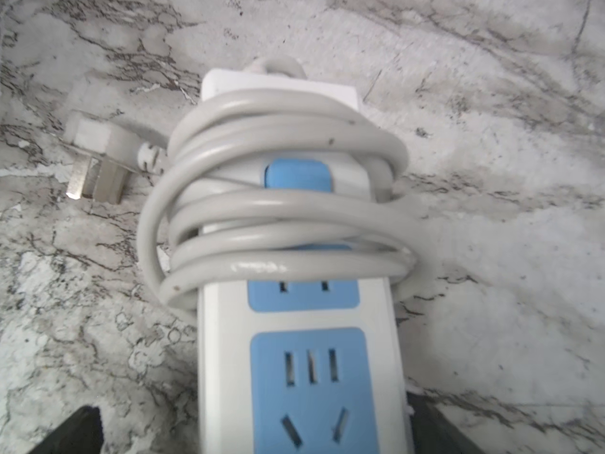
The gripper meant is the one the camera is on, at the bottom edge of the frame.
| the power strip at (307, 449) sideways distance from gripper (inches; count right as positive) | +0.5 |
